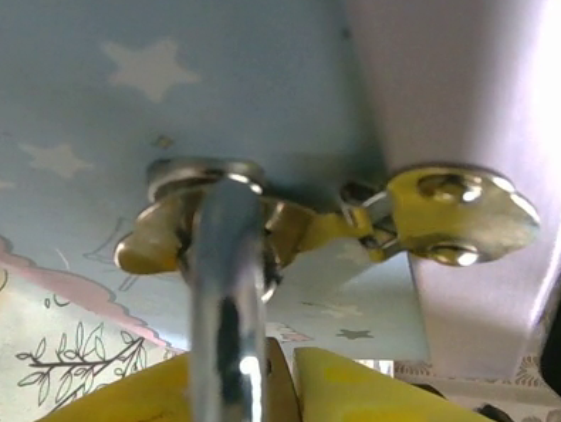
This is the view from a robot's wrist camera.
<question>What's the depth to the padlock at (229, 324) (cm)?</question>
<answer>About 4.9 centimetres.</answer>
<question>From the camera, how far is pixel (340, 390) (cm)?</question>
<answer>About 7.8 centimetres.</answer>
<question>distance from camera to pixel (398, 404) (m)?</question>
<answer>About 0.074 metres.</answer>
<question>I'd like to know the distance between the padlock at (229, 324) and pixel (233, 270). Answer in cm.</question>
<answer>About 0.5 centimetres.</answer>
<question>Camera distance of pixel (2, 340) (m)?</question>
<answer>About 0.093 metres.</answer>
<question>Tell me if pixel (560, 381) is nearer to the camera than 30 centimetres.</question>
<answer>Yes.</answer>
